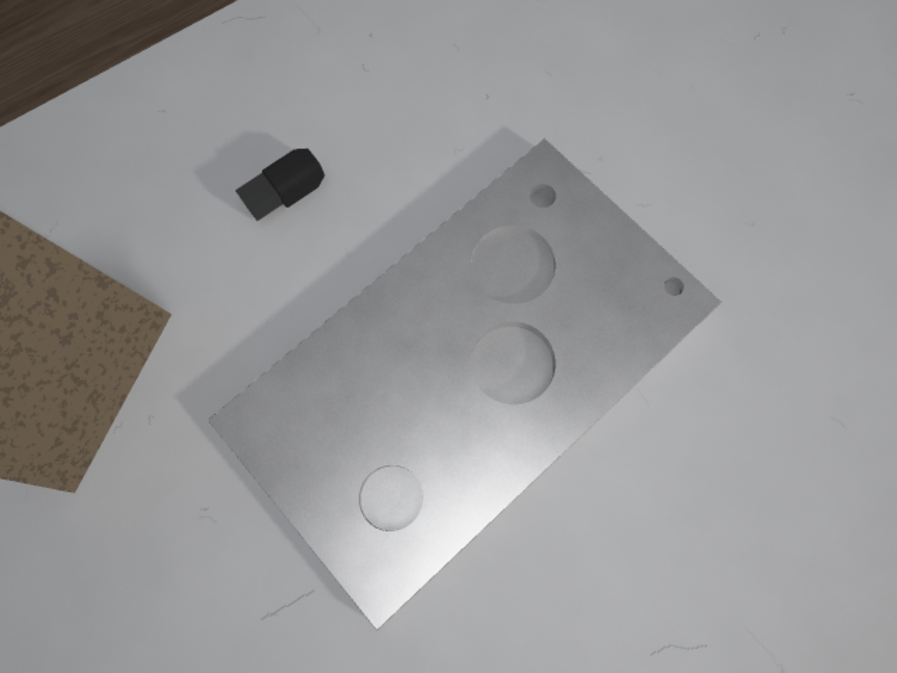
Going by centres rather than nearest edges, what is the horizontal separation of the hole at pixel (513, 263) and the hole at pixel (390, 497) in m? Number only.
0.12
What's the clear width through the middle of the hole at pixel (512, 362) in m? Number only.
0.04
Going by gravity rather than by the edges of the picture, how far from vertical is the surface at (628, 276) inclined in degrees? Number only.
90
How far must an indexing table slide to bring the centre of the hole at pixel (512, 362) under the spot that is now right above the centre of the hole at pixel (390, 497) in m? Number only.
0.08
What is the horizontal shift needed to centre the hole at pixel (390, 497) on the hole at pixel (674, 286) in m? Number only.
0.16
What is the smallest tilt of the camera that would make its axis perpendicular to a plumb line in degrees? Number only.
74
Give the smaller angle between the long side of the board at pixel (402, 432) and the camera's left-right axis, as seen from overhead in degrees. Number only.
42
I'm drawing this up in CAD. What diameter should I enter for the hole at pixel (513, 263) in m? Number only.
0.04
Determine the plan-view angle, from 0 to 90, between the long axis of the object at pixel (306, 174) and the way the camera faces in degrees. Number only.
58
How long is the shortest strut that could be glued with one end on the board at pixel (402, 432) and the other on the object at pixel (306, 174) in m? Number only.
0.06
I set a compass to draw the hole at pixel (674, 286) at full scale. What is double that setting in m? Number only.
0.01
